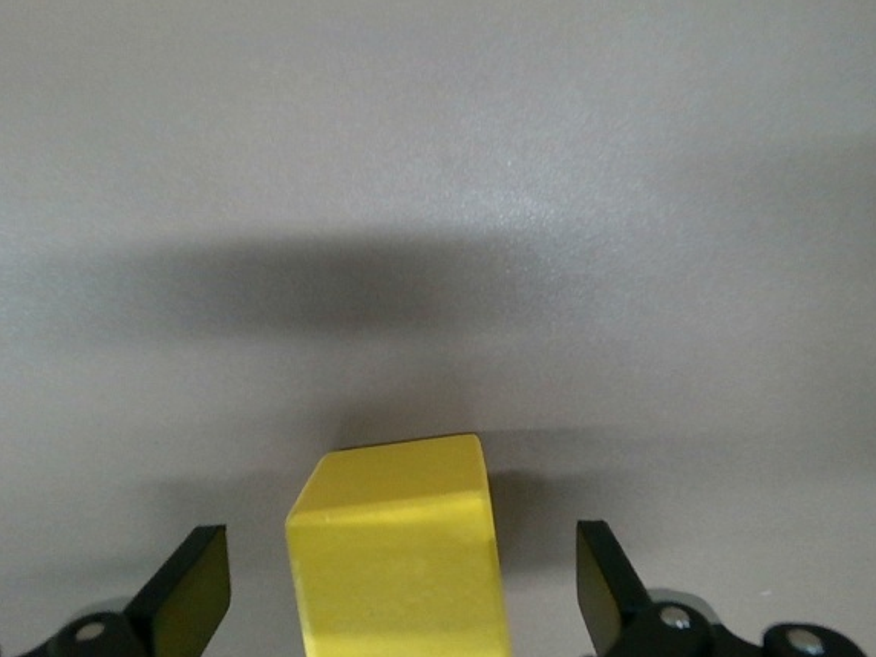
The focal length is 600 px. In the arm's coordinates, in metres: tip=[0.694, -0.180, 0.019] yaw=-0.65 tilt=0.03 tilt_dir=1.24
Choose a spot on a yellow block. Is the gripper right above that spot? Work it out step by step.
Yellow block: at (388, 526)
Where the gripper would land: (402, 533)
Gap right in the image ≈ -0.001 m
Gap up in the image ≈ 0.013 m
Image right, in the arm's axes = (cos(yaw), sin(yaw)) = (cos(-0.65), sin(-0.65)) = (0.796, -0.605)
Image up, in the arm's axes = (-sin(yaw), cos(yaw)) = (0.605, 0.796)
Move = gap right * image right + gap up * image up = -0.001 * (0.796, -0.605) + 0.013 * (0.605, 0.796) = (0.007, 0.011) m
Target = tip + move = (0.694, -0.180) + (0.007, 0.011) = (0.701, -0.169) m
Length of the move = sqrt(0.007^2 + 0.011^2) = 0.013 m
Lined up (within 0.02 m)? 0.013 < 0.02, so yes
